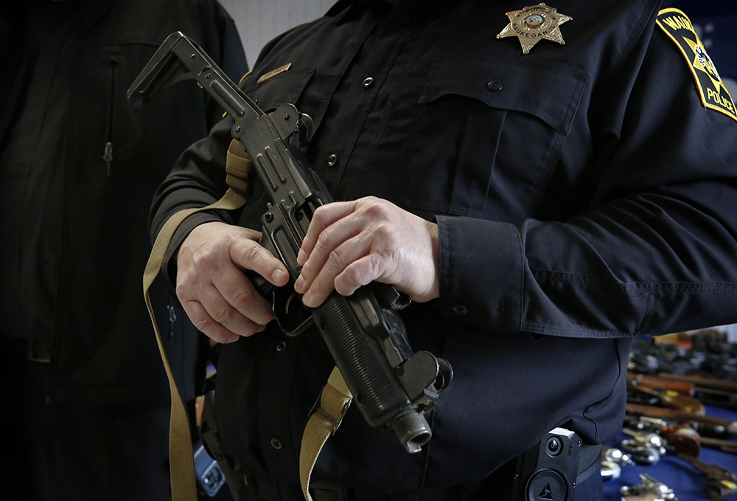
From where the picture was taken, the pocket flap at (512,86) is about 0.745 meters away.
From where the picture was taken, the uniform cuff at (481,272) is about 0.664 meters away.
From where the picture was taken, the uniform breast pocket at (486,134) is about 0.741 meters away.
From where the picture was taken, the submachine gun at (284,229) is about 0.748 meters away.
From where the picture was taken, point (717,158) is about 0.705 meters away.
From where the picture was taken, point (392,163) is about 0.760 meters away.
